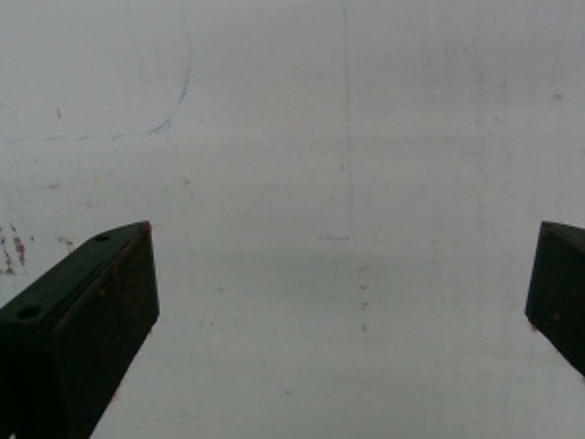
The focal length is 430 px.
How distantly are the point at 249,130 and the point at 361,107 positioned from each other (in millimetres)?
53

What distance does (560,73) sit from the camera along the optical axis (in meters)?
0.165

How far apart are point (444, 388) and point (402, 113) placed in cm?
13.5

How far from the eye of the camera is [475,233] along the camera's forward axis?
7.41 inches

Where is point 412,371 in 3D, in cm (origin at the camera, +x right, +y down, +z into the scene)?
(6.0, 7.6, 21.2)

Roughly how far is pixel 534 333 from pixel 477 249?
48mm

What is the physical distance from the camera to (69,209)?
9.44 inches

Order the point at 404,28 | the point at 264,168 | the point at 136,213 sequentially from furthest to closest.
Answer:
1. the point at 136,213
2. the point at 264,168
3. the point at 404,28

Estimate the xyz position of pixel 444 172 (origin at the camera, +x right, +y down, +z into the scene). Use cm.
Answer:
(6.6, -2.1, 18.5)

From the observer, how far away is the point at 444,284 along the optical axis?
7.77 inches

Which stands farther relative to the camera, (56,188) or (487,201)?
(56,188)

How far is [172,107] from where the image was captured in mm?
208

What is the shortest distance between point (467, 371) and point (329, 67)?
15.6cm

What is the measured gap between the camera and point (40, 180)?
0.240 meters

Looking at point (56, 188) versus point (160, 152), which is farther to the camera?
point (56, 188)

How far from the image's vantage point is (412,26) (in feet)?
0.568

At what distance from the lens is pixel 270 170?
0.668 feet

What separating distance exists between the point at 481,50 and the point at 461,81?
0.014 meters

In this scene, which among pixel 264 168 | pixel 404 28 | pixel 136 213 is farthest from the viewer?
pixel 136 213

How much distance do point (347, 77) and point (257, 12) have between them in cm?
4.9

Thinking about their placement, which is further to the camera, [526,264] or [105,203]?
[105,203]

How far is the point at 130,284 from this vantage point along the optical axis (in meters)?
0.083

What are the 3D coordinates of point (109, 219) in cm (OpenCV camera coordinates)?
(-10.0, 0.0, 23.5)
